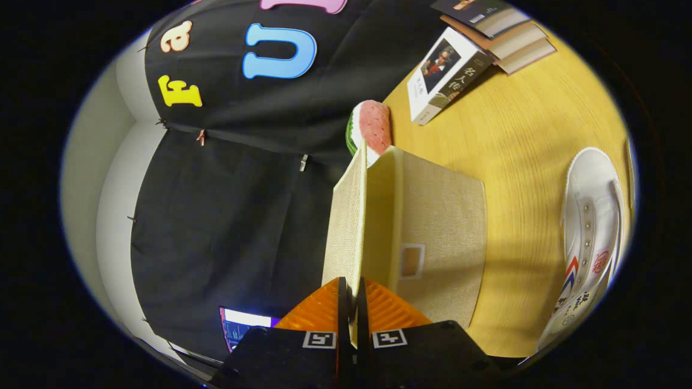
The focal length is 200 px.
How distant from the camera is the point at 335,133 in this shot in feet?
3.290

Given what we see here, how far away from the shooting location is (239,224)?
3.238 ft

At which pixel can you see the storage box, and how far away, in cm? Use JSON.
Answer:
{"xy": [440, 238], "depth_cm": 18.3}

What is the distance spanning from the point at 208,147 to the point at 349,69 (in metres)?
1.059

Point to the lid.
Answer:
[345,226]

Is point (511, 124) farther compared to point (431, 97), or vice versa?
point (431, 97)

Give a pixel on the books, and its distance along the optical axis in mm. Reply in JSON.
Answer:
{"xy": [449, 75], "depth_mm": 256}

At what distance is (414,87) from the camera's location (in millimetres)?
414

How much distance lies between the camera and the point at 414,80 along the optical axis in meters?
0.418

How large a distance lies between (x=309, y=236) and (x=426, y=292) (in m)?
0.962

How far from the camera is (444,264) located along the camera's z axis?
0.177 metres

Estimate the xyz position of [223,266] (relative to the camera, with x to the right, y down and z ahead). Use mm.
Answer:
(-679, 453, 878)

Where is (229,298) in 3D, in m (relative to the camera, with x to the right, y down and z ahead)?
(-0.653, 0.660, 0.816)

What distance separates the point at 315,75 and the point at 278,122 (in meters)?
0.412

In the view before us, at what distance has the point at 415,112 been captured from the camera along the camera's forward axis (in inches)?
15.56

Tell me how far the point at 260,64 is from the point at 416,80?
2.107 ft

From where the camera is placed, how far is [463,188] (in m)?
0.218

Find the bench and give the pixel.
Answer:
(527,153)

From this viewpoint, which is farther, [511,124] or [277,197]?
[277,197]

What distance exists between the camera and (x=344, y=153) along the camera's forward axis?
3.689 ft

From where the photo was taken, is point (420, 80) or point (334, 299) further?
point (420, 80)
